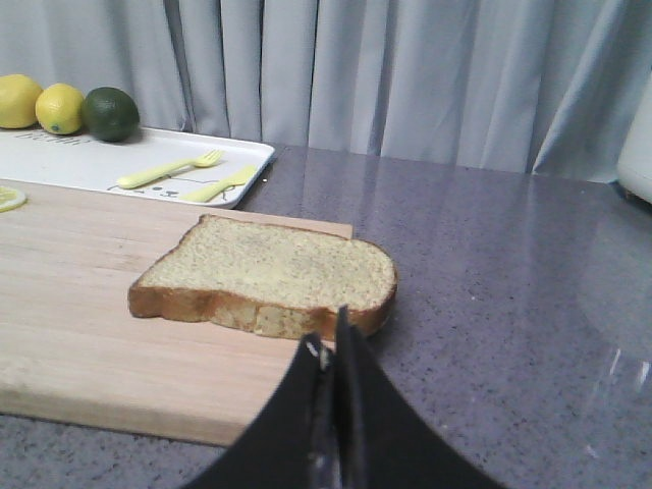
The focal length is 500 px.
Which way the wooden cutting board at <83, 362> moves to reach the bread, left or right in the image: right.
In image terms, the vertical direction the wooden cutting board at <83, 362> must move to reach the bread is up.
